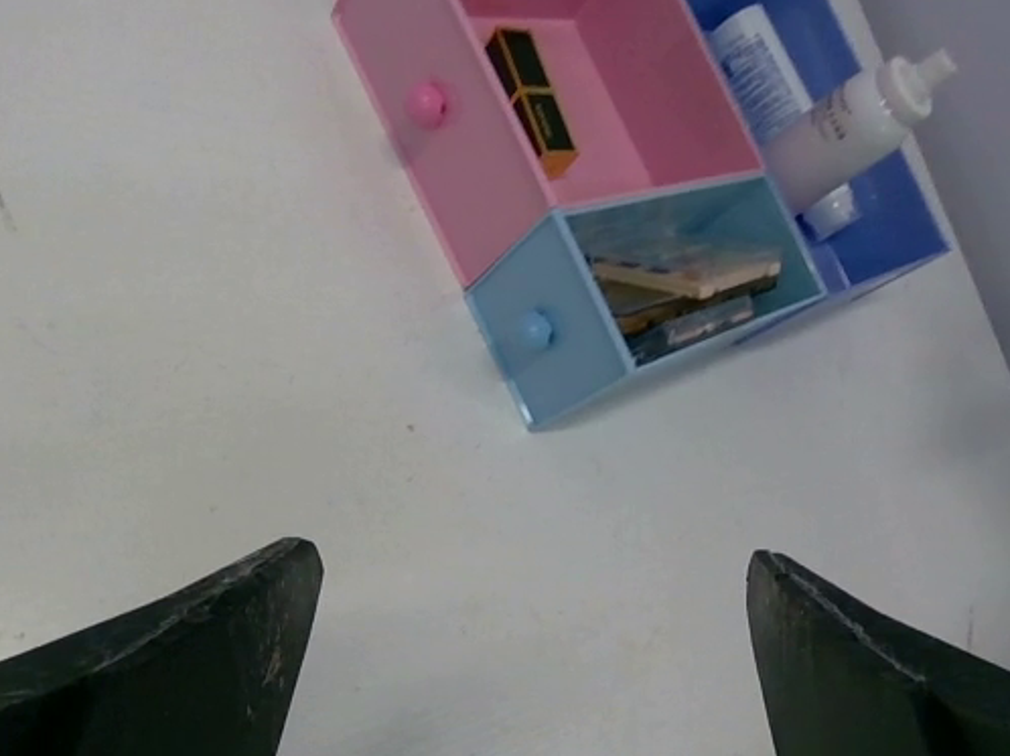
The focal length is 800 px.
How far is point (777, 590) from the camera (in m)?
0.130
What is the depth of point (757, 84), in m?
0.531
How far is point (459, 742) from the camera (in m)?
0.311
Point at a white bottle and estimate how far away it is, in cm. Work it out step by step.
Location: (864, 122)
Opposite edges: (839, 86), (886, 155)
Apparent size = sqrt((886 - 839)^2 + (155 - 86)^2) = 83 px
Physical size: about 4.2 cm
Distance = focal length * physical size / apparent size = 800 * 4.2 / 83 = 40.5 cm
